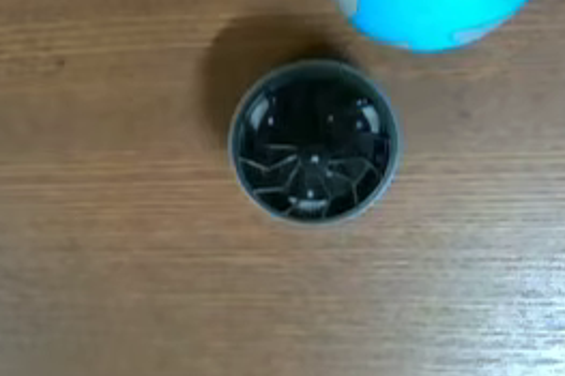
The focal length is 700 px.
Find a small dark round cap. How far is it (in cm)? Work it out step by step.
Pixel: (314, 145)
Endpoints: (235, 168), (392, 115)
Span in the image = sqrt((392 - 235)^2 + (168 - 115)^2) = 166 px
Real span: about 5.0 cm
Distance from the camera = focal length * real span / span in the image = 700 * 5.0 / 166 = 21.1 cm
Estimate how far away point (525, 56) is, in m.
0.224
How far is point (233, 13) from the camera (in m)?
0.231
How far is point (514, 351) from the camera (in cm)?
25.2
